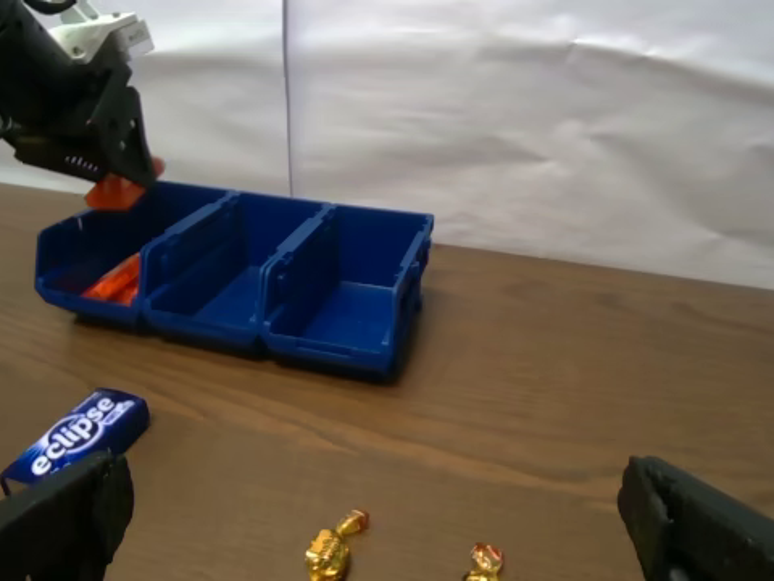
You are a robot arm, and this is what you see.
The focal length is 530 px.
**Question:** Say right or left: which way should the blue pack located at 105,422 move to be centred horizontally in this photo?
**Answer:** right

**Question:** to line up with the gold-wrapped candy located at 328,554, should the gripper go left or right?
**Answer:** left

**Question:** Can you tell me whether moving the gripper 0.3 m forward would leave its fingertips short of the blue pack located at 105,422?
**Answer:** no

